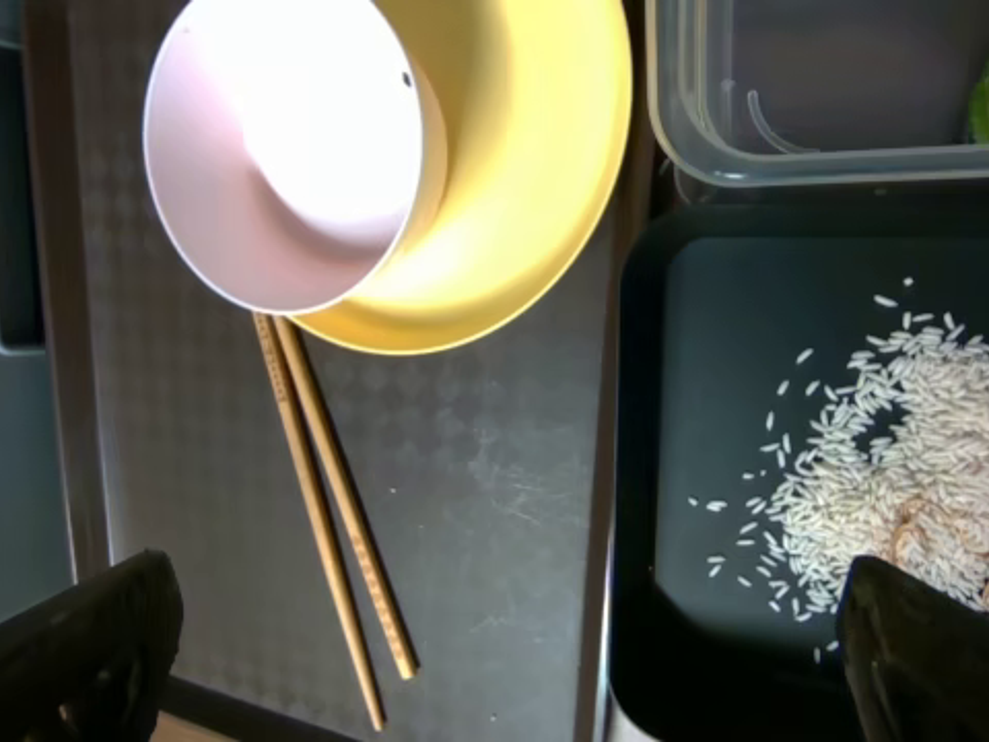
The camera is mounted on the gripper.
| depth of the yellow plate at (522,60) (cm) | 25 |
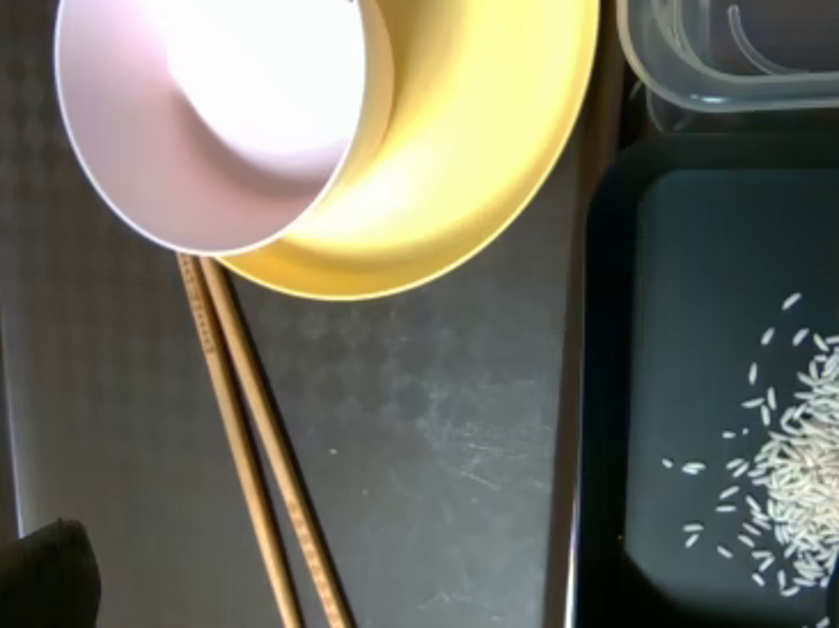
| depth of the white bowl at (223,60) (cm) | 28 |
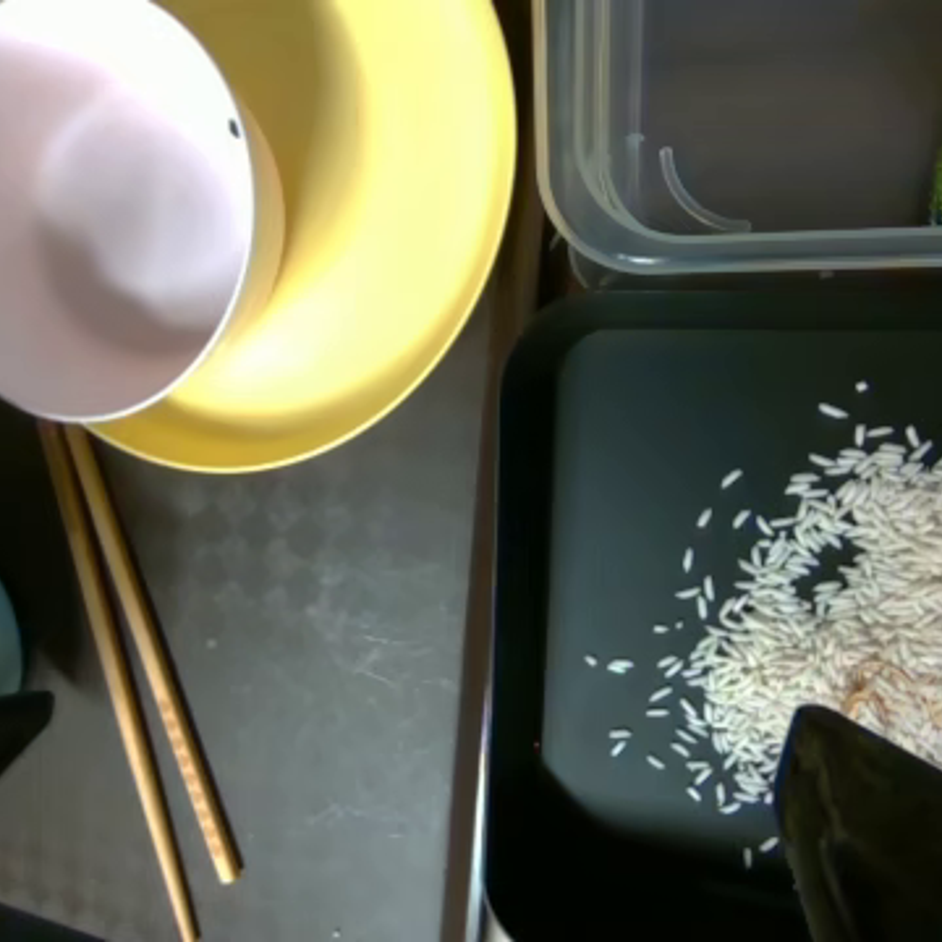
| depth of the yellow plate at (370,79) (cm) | 25 |
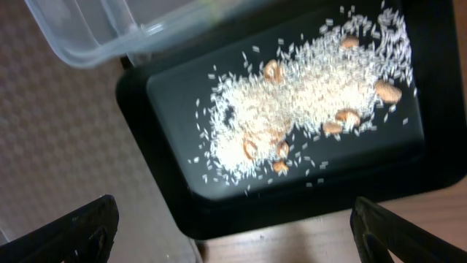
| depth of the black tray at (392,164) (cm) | 24 |
